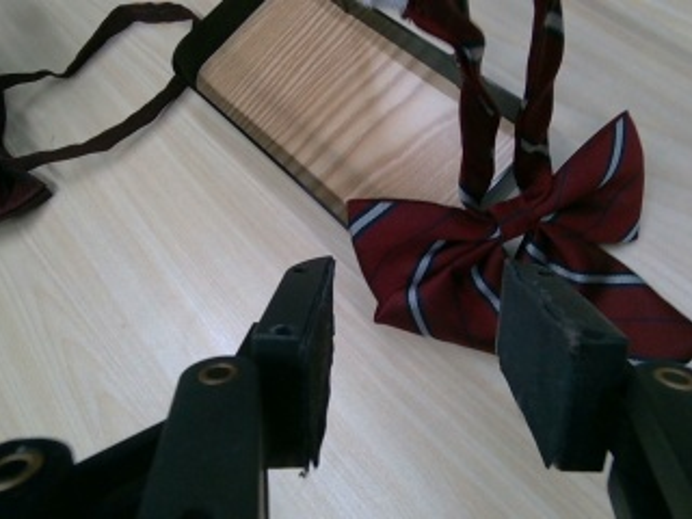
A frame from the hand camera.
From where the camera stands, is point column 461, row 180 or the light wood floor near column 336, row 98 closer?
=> Point column 461, row 180
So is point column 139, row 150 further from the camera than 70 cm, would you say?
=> Nope
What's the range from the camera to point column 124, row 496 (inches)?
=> 2.5 in
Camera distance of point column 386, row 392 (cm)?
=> 22.2 cm
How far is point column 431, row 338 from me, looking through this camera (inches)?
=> 8.1 in
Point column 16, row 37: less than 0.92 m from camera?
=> Yep
